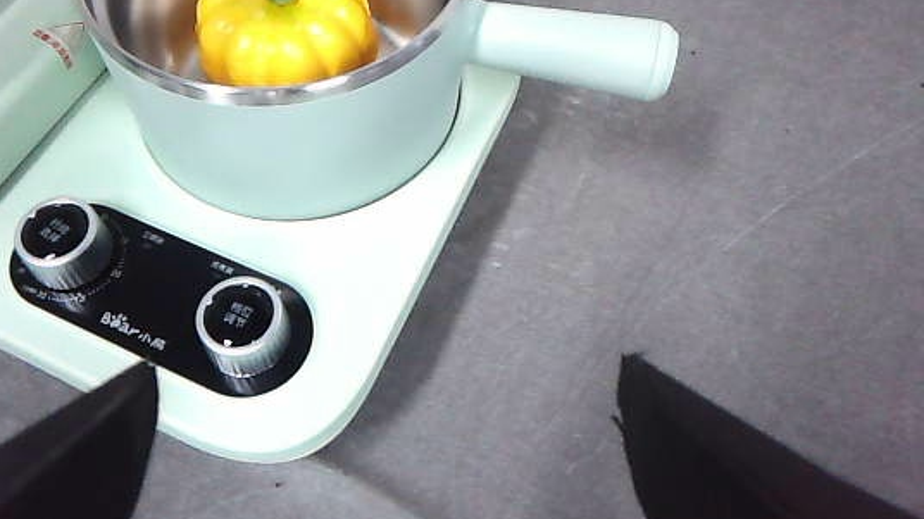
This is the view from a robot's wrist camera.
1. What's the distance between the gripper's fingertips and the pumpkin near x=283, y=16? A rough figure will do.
24 cm.
